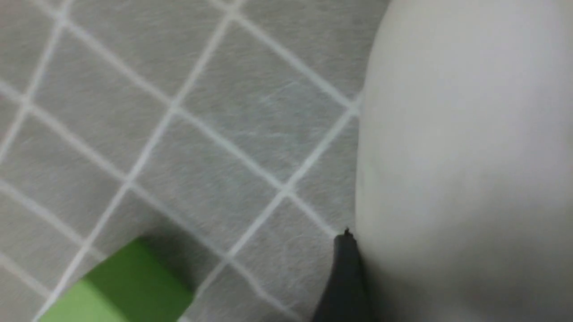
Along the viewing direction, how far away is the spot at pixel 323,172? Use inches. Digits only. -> 5.6
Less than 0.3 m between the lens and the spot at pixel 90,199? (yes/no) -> yes
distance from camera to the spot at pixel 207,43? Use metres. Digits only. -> 0.138
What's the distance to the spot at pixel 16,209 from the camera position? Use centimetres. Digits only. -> 17.7
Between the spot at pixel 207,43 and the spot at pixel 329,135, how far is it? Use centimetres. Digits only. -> 5.2
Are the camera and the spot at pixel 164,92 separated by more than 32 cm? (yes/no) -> no
